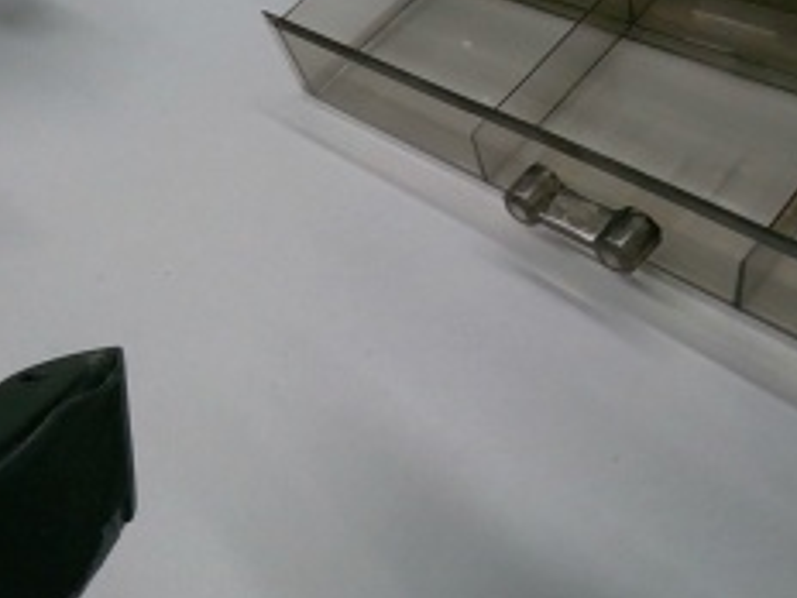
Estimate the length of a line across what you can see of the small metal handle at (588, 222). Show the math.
Physical size ≈ 3.4 cm
Edges: (513, 185), (648, 253)
Size in pixels = √((648 - 513)² + (253 - 185)²) = 151 px
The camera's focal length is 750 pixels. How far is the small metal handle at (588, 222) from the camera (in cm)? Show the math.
Distance from the camera = focal length × physical size / size in pixels = 750 × 3.4 / 151 = 16.9 cm
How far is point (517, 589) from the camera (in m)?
0.141
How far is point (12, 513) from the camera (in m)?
0.064
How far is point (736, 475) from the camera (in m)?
0.141
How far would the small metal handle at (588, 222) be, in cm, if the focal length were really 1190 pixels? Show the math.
Distance from the camera = focal length × physical size / size in pixels = 1190 × 3.4 / 151 = 26.8 cm
